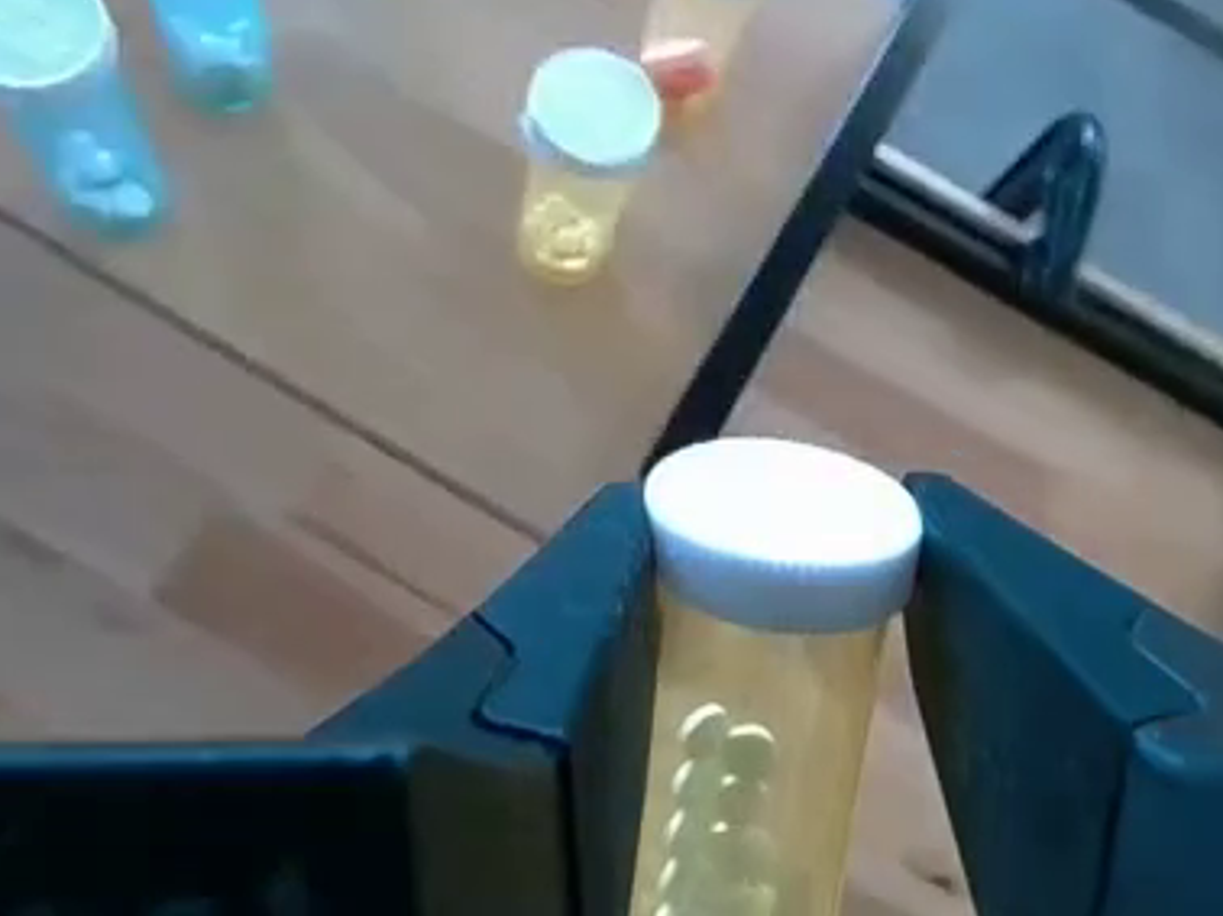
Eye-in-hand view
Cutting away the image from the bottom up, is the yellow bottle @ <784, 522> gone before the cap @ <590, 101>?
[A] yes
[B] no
[A] yes
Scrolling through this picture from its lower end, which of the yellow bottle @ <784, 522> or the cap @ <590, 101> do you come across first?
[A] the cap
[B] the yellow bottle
[B] the yellow bottle
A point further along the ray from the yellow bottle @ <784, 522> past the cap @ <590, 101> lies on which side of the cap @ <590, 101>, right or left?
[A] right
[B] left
[B] left
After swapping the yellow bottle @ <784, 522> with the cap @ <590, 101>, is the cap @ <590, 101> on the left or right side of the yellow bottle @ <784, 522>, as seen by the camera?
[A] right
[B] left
[A] right
